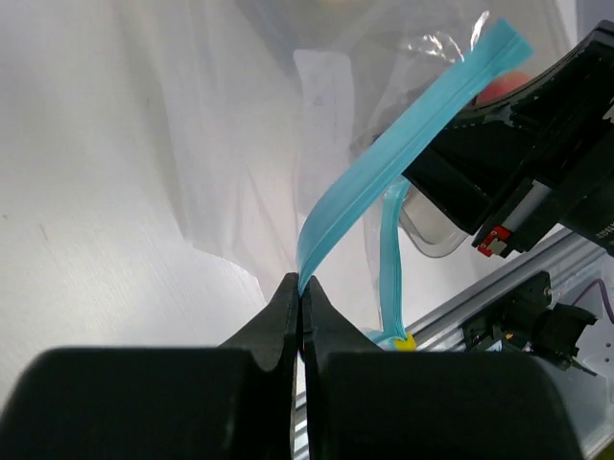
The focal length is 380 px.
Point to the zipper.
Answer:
(384, 163)

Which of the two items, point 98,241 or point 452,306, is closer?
point 98,241

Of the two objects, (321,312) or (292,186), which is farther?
(292,186)

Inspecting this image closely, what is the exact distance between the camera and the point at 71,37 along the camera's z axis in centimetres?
32.0

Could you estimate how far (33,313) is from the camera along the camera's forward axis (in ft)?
1.15

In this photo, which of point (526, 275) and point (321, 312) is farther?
point (526, 275)

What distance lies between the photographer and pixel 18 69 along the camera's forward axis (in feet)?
1.02

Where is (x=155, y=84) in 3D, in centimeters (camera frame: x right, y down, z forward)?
(-14.5, -14.2, 35.4)

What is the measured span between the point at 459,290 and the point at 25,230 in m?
0.56

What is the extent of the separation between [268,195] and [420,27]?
0.923 feet

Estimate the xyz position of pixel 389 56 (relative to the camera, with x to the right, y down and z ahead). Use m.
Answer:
(0.097, -0.214, 0.447)

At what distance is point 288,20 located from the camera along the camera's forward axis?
1.283 ft

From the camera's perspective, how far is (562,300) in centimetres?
69.9

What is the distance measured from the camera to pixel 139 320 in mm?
394

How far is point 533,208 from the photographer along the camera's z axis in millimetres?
168

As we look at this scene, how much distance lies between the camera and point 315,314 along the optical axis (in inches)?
3.85

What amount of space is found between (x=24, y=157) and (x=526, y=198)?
38.5cm

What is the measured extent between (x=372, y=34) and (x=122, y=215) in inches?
13.46
